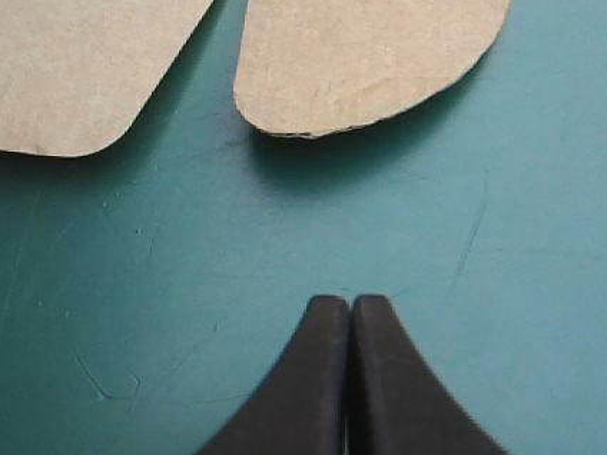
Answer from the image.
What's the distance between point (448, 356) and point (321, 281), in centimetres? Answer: Roughly 4.4 centimetres.
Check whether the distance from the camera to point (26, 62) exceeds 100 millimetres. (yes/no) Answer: yes
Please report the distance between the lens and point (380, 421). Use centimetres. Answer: That's 8.3 centimetres.
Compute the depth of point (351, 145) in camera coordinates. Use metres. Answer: I'd say 0.232 metres.
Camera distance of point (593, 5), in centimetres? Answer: Close to 23.7 centimetres.
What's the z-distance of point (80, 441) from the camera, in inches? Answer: 8.4 inches, roughly.
